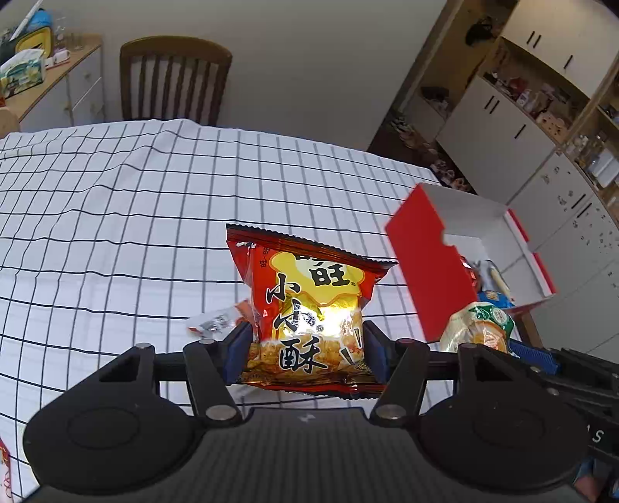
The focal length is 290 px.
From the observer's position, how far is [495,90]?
1.663m

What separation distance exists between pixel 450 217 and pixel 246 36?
956 millimetres

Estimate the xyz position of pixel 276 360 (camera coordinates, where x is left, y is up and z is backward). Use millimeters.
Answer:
(13, -46, -125)

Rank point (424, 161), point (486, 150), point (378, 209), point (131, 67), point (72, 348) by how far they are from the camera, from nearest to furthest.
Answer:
point (72, 348) → point (378, 209) → point (131, 67) → point (486, 150) → point (424, 161)

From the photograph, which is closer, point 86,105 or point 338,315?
point 338,315

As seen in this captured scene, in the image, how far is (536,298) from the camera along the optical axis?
0.421 meters

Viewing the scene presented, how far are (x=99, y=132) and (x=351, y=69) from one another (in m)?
1.023

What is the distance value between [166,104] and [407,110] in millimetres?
2619

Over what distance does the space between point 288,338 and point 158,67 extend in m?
1.157

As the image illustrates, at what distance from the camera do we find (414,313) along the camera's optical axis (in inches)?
15.49

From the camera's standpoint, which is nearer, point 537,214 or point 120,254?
point 120,254

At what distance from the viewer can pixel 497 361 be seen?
0.075 m

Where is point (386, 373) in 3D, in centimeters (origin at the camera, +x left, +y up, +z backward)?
(-3.0, -4.3, -9.9)

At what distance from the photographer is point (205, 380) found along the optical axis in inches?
2.89

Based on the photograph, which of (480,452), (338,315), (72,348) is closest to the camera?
(480,452)

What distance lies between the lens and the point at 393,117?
2.677 m

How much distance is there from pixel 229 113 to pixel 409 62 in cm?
83.3

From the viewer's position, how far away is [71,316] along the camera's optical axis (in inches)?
9.38

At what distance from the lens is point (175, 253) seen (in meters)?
0.330

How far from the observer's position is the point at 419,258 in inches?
15.44

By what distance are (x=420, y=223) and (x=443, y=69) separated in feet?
9.872

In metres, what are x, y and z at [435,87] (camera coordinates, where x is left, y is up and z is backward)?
(-1.362, 1.790, -2.433)

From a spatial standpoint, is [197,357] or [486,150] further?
[486,150]
